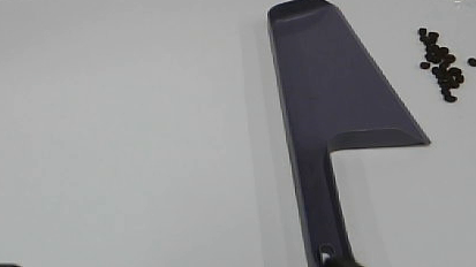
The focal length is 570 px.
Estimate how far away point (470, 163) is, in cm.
46.2
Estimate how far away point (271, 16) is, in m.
0.606
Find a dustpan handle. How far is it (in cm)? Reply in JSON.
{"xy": [323, 223], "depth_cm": 43.4}
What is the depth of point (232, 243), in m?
0.429
